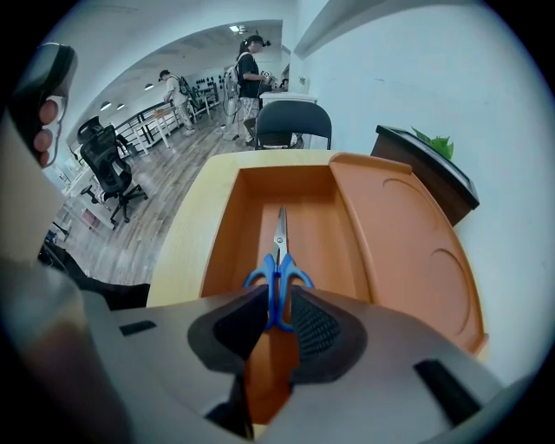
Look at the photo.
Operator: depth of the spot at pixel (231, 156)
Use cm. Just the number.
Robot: 31.5
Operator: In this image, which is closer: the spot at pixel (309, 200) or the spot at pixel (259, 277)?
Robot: spot at pixel (259, 277)
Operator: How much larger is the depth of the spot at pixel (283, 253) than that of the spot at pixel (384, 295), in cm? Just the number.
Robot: 7.8
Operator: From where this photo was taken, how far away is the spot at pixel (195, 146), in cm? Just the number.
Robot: 208.0
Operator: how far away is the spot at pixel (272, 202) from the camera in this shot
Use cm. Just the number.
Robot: 20.0
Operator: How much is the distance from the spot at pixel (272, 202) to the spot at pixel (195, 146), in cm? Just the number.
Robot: 286.4
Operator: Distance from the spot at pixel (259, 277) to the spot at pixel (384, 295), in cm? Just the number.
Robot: 12.1
